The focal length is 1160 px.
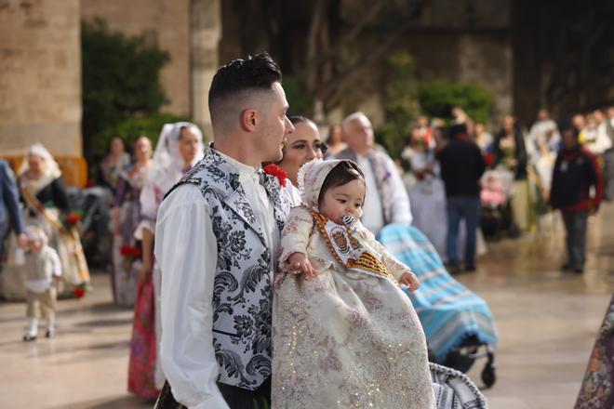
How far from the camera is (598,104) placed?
36.4 meters

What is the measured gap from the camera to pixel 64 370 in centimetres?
871

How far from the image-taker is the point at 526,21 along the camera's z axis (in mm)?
36750

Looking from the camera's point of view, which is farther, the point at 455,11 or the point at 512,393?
the point at 455,11

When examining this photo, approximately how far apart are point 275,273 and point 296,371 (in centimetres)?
31

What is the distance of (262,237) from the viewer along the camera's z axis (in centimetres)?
344

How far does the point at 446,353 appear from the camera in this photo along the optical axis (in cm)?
723

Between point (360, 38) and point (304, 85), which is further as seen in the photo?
point (360, 38)

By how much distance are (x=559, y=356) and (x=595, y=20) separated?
97.3 feet

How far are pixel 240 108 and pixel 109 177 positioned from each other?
12249 mm

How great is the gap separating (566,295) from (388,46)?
18.9 metres

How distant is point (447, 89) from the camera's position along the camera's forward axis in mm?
29219

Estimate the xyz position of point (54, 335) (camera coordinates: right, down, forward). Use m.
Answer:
(-2.24, 1.16, 10.32)

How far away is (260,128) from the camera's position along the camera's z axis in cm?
347

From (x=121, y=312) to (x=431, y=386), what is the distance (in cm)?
856

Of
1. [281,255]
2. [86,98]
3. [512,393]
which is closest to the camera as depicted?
[281,255]

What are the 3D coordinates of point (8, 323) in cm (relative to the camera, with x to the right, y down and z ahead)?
(-287, 114, 1122)

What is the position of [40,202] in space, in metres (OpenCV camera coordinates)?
(-2.76, -0.02, 12.07)

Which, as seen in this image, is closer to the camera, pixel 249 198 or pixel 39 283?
pixel 249 198

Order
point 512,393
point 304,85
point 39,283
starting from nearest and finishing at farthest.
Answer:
point 512,393
point 39,283
point 304,85

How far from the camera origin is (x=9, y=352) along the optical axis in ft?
31.2

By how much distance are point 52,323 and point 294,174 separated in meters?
5.54

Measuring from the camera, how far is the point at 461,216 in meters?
15.3
